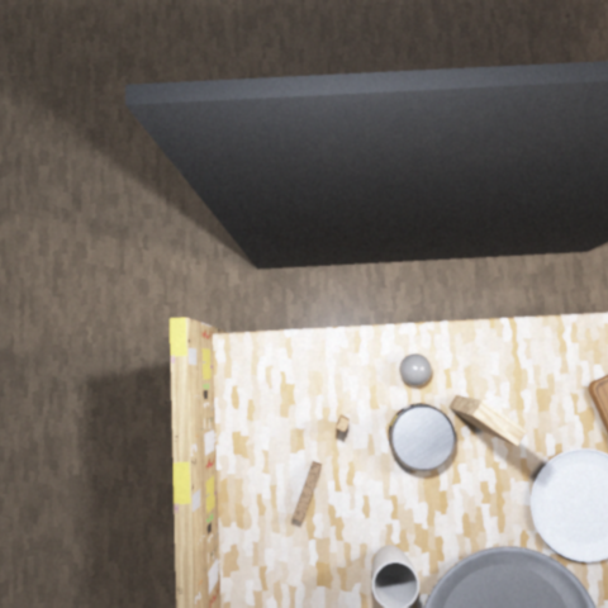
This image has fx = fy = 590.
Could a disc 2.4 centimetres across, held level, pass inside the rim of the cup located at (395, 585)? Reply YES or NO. YES
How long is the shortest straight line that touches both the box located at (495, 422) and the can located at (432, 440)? 1.1 centimetres
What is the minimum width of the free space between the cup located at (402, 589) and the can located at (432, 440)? 9.8 centimetres
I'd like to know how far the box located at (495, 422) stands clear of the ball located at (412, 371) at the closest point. 4.5 centimetres
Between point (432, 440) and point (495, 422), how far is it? 12.8 centimetres
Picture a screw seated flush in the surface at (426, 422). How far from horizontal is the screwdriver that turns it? 90°
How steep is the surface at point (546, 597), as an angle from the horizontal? 0°
